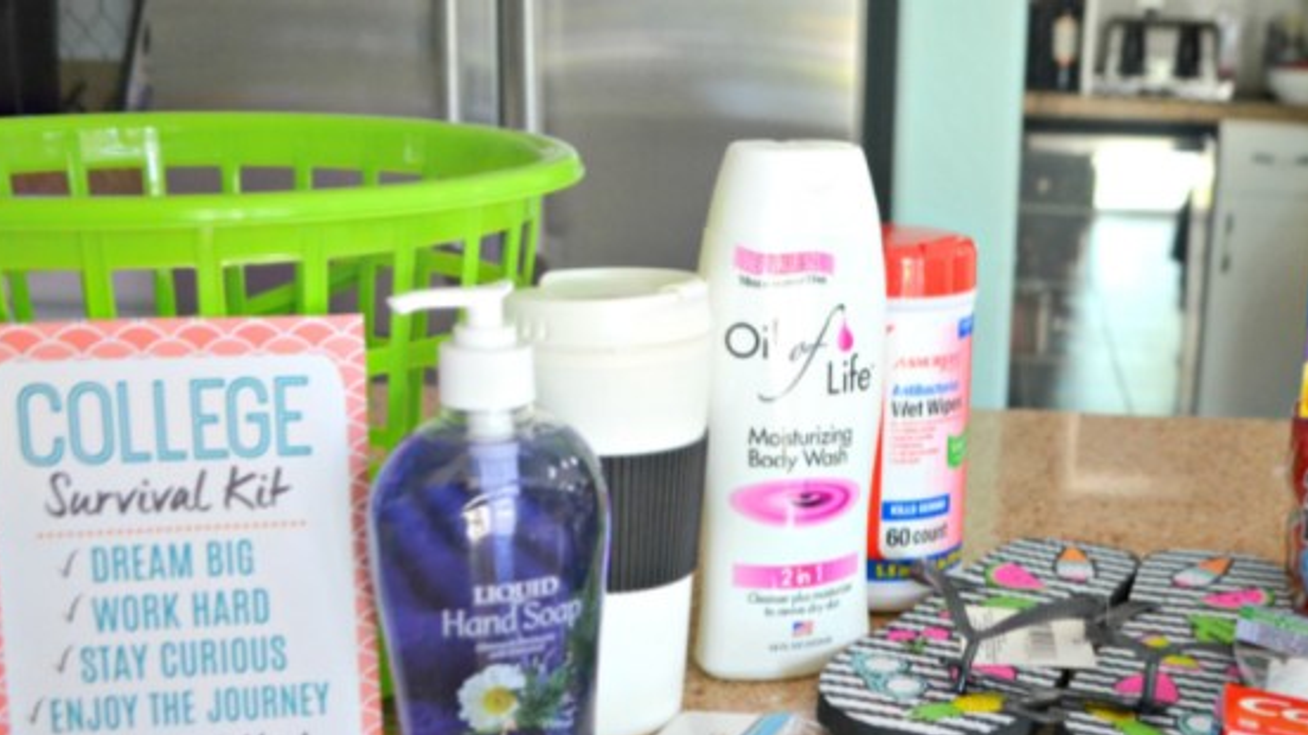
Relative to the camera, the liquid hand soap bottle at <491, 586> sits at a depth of 85.2 cm.
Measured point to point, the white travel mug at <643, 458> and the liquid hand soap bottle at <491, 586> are 10.5 cm apart.
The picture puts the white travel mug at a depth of 93.5 cm.
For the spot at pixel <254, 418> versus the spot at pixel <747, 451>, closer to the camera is the spot at pixel <254, 418>.
